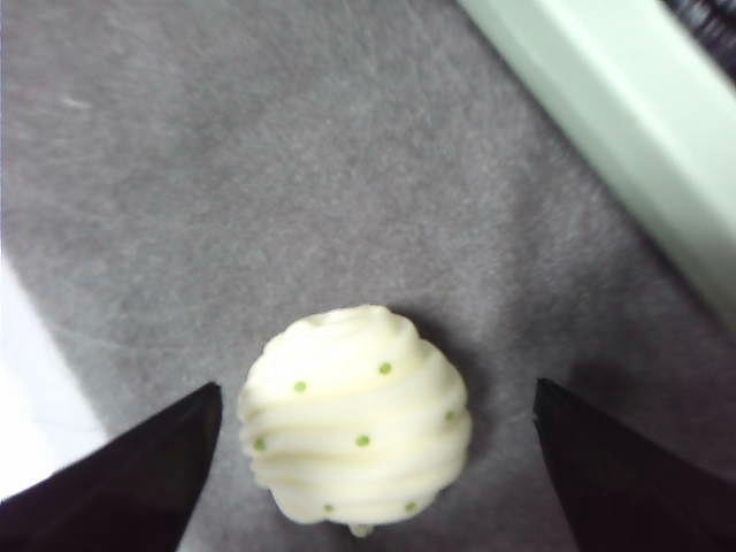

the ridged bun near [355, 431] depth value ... 11.3 centimeters.
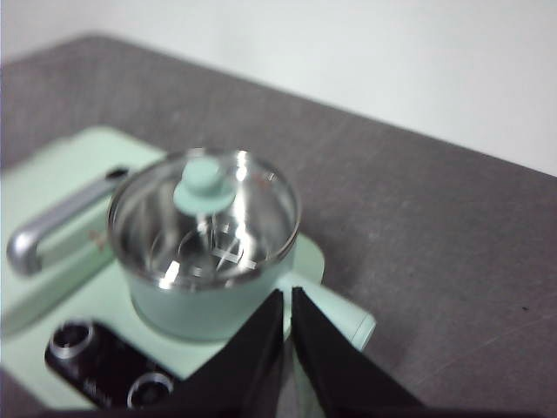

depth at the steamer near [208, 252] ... 35.3 centimeters.
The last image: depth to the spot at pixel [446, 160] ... 64.2 centimeters.
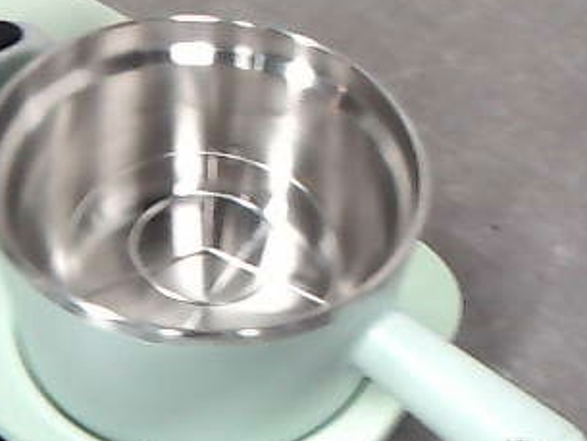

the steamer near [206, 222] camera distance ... 34.3 centimeters.
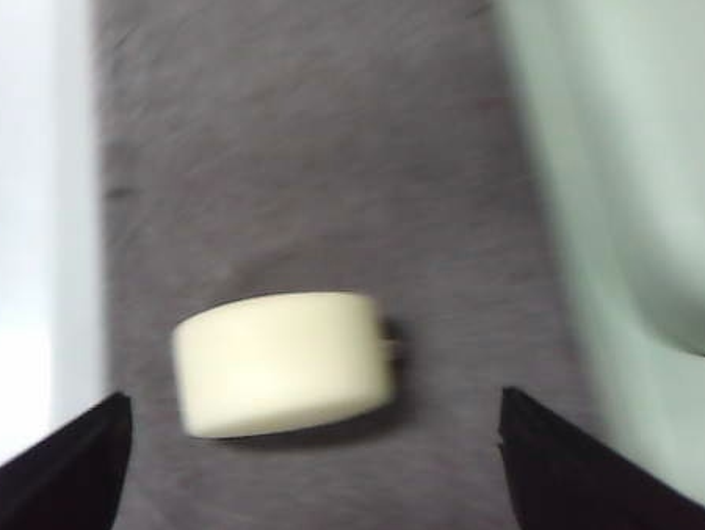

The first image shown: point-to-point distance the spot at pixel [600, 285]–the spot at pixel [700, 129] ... 5.8 centimeters.
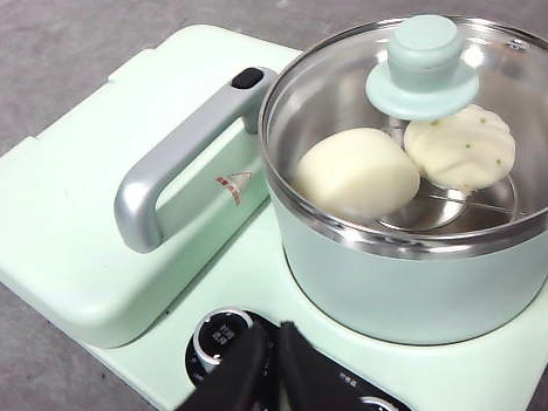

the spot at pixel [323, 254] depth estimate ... 24.3 centimeters.
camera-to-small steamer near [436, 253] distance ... 20.9 centimeters.
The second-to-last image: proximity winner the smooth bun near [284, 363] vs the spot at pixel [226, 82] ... The smooth bun near [284, 363].
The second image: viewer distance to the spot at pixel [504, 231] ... 53.1 centimeters.
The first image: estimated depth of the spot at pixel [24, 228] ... 15.7 centimeters.
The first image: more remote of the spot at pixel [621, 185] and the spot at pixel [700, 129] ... The spot at pixel [621, 185].
